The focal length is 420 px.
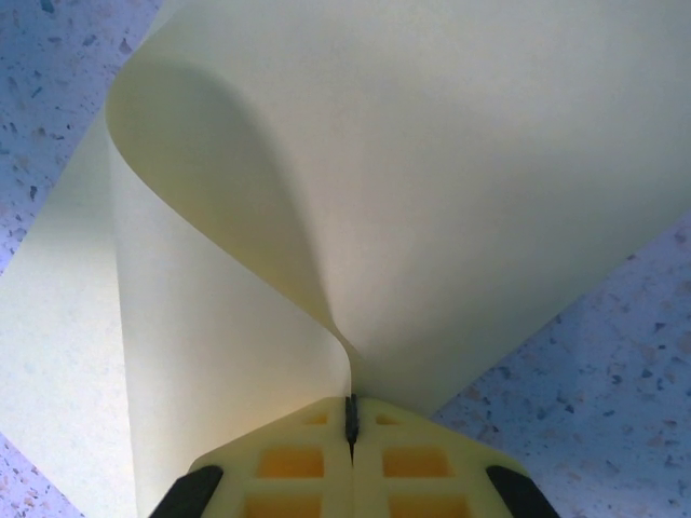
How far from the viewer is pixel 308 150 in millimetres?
86

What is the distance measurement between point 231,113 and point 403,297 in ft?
0.171

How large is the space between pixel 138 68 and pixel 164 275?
0.150 ft

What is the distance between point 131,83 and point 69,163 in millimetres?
25

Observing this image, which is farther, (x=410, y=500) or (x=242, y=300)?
(x=242, y=300)

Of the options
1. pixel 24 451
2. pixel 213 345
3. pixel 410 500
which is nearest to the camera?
pixel 410 500

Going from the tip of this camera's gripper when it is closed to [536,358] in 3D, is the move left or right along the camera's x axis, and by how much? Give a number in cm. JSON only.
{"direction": "right", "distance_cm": 3.6}

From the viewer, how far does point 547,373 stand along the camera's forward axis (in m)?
0.083

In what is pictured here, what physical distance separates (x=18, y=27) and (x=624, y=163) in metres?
0.130

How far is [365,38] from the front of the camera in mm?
79

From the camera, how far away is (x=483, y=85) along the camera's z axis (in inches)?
2.99

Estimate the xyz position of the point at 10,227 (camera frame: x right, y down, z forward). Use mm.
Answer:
(-86, -9, 107)

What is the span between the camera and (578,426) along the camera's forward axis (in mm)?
84

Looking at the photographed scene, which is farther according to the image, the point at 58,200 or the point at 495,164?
the point at 58,200

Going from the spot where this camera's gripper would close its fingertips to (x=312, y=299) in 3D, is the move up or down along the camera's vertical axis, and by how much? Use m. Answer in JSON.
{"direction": "up", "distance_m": 0.027}

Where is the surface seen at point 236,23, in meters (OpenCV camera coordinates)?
(-0.022, -0.048, 0.083)

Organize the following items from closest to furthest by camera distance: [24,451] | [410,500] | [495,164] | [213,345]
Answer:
[410,500] < [495,164] < [213,345] < [24,451]

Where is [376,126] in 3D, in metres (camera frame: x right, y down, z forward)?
(0.006, -0.027, 0.082)

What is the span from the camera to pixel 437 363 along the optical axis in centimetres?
8.8

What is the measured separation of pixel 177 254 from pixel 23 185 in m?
0.045

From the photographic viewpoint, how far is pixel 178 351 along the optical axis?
101 mm

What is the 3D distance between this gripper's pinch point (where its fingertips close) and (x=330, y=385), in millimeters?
9

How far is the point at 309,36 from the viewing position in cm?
8.1

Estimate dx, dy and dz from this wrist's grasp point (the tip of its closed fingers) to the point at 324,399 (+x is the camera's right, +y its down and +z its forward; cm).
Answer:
(-0.6, -0.6, -0.6)

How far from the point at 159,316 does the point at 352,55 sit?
73mm

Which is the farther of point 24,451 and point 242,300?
point 24,451

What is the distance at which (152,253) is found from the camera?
0.321ft
